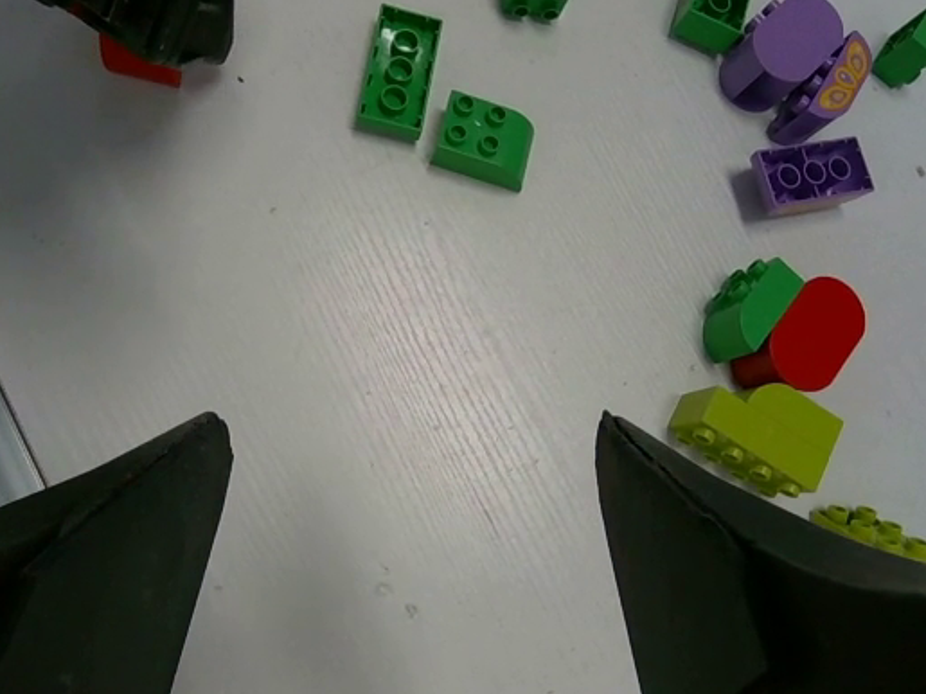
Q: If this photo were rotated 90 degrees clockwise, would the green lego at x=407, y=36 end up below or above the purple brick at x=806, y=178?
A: above
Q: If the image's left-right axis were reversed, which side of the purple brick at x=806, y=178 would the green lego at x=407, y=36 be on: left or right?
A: right
